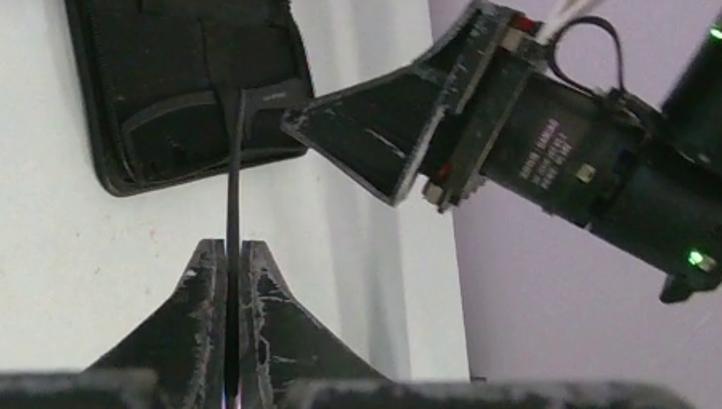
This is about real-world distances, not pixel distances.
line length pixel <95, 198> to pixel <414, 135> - 0.150 m
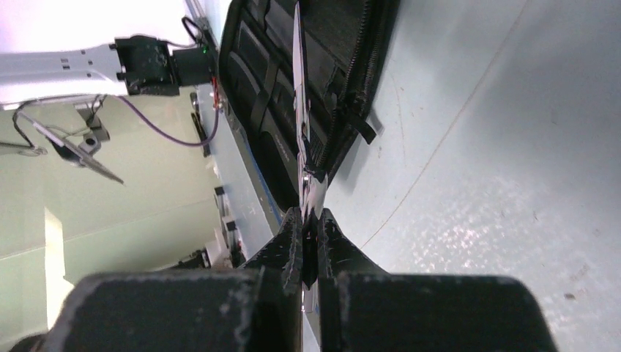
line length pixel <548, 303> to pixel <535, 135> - 0.062 m
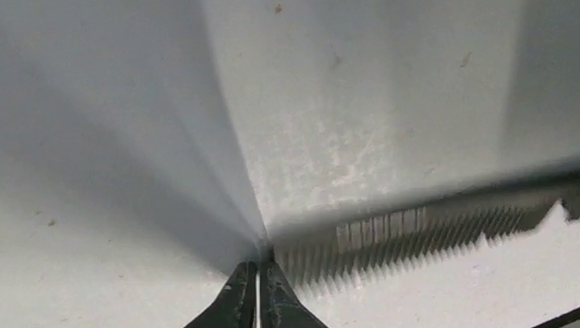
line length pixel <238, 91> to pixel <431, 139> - 0.060 m
